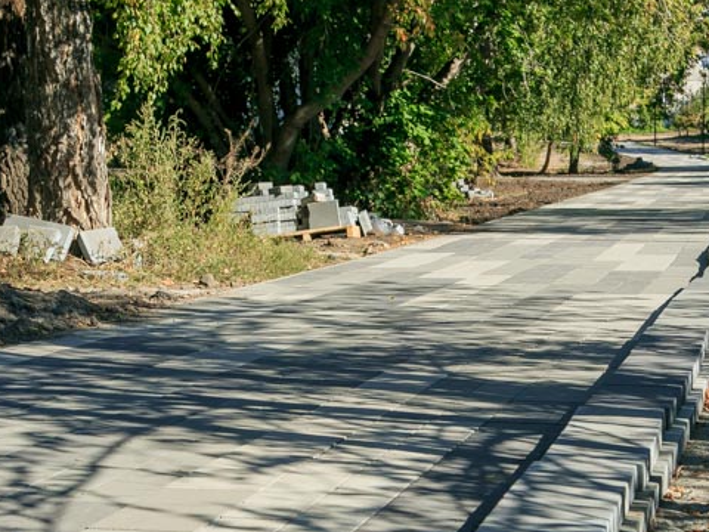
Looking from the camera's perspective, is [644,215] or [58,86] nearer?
[58,86]

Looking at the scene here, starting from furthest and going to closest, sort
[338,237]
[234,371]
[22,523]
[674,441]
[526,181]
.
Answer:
[526,181] → [338,237] → [234,371] → [674,441] → [22,523]

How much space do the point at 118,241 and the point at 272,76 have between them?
974cm

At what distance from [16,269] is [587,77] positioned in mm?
23362

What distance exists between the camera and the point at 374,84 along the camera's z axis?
2610 cm

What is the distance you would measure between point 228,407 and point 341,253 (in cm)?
1179

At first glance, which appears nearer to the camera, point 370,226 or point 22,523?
point 22,523

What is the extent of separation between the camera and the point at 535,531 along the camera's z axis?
17.0 ft

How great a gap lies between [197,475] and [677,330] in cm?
541

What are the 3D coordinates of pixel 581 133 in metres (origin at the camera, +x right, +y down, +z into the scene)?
(6.85, -3.99, 42.15)

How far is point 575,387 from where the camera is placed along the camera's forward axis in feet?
29.1

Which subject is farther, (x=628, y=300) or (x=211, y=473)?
(x=628, y=300)

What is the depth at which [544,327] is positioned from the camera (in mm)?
11776

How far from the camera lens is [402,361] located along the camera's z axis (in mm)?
9962

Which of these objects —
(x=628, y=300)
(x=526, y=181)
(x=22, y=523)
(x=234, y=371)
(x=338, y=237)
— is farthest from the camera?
(x=526, y=181)

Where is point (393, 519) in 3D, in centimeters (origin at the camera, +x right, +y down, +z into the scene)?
(16, 106, 582)

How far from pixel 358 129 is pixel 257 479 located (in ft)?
64.8

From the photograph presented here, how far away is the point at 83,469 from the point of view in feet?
21.8

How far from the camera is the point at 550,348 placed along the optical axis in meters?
10.6

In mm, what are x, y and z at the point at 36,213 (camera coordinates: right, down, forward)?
(-3595, -592, 15633)

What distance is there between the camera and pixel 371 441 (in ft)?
24.1

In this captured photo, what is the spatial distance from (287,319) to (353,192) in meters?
13.9

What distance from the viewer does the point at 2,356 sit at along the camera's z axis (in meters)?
10.1
